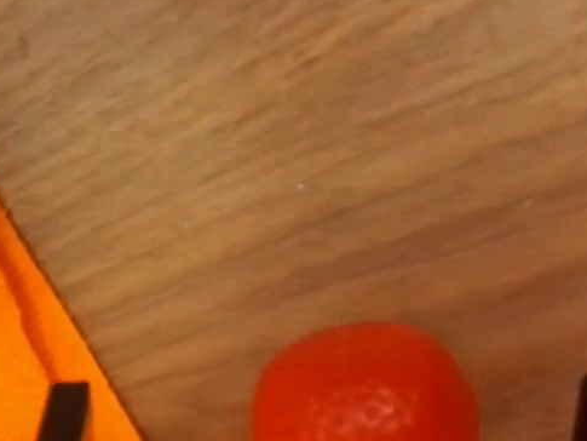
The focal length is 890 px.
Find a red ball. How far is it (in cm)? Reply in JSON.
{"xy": [363, 395], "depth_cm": 15.8}
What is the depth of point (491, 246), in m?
0.18
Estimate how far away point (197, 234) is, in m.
0.20
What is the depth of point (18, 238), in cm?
20.0
